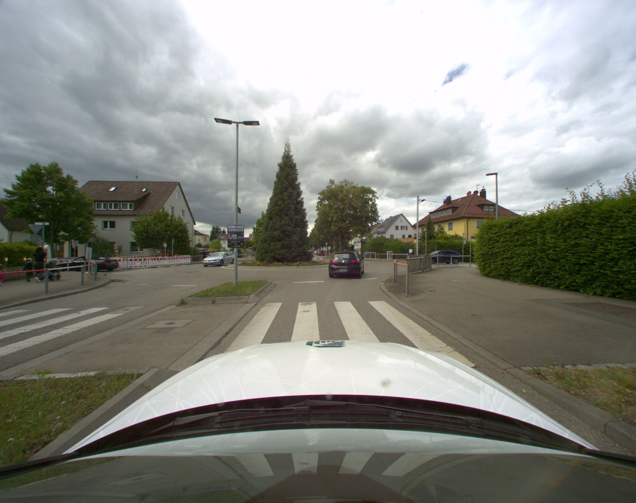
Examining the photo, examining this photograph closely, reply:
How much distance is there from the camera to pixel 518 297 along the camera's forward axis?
668cm

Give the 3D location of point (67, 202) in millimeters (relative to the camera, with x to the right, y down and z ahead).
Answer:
(-28786, -5314, 26827)

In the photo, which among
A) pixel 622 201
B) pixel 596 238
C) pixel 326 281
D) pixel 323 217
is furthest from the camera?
pixel 323 217

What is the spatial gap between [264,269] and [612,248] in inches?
701

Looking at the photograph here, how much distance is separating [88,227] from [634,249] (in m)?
41.5

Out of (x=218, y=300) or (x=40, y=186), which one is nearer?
(x=218, y=300)

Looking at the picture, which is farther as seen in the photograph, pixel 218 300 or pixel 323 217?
pixel 323 217

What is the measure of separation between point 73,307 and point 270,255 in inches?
604

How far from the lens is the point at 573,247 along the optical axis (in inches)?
275

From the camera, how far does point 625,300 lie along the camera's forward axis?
599cm

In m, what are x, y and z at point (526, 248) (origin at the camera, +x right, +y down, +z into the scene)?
(7.47, -0.07, 8.69)

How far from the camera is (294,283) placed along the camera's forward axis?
1086cm

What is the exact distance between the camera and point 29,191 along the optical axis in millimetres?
24741

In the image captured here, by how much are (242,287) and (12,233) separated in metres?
49.1

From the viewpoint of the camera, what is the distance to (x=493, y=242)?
34.4 ft

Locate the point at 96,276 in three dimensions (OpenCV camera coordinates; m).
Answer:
(-12.99, 1.48, 13.69)

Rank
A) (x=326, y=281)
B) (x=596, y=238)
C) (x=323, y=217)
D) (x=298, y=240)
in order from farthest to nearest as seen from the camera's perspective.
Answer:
1. (x=323, y=217)
2. (x=298, y=240)
3. (x=326, y=281)
4. (x=596, y=238)

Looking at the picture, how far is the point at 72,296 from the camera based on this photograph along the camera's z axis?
8.77 meters

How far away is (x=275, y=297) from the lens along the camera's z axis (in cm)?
776

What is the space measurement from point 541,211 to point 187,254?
35.6 meters

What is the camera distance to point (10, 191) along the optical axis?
24.8 metres

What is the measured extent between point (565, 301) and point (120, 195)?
157 ft

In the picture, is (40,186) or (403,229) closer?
(40,186)
